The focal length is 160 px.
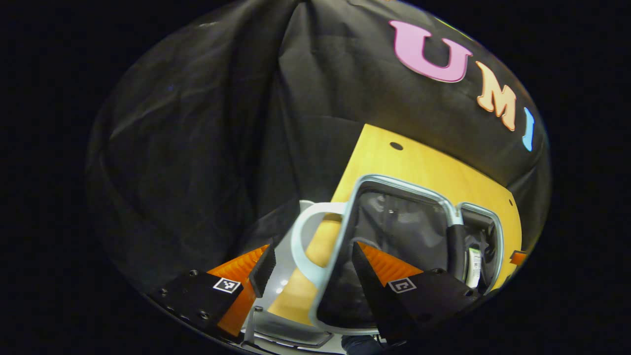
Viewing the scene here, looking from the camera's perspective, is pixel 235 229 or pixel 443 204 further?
pixel 235 229

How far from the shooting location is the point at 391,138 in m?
0.574

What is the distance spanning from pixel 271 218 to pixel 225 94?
74.5 centimetres

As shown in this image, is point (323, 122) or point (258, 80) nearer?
point (258, 80)

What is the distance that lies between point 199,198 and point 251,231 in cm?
44.7

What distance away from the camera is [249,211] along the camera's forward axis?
26.76 inches

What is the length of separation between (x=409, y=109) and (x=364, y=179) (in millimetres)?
469

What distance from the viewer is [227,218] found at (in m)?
0.512

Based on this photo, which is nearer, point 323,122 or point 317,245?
point 317,245

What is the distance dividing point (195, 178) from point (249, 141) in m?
0.267

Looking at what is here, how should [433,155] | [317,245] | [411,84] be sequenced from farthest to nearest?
[433,155] → [411,84] → [317,245]

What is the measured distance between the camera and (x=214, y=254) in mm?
443

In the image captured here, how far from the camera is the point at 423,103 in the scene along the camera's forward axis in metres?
0.435

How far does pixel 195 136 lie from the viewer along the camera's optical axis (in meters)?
0.294

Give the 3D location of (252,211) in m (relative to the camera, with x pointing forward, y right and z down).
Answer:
(0.715, -0.305, 0.175)

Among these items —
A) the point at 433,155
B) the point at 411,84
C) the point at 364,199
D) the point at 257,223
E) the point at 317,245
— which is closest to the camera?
the point at 317,245

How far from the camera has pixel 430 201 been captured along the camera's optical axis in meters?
0.276

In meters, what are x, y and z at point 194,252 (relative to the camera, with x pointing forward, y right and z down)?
(0.342, -0.386, 0.264)

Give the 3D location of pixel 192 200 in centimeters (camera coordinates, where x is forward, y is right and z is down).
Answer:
(33.4, -33.4, 6.4)

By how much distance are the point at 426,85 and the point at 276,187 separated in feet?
2.906

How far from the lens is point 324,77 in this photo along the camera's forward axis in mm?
489

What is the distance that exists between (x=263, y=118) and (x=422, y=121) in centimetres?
65.1

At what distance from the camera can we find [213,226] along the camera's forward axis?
1.416 ft
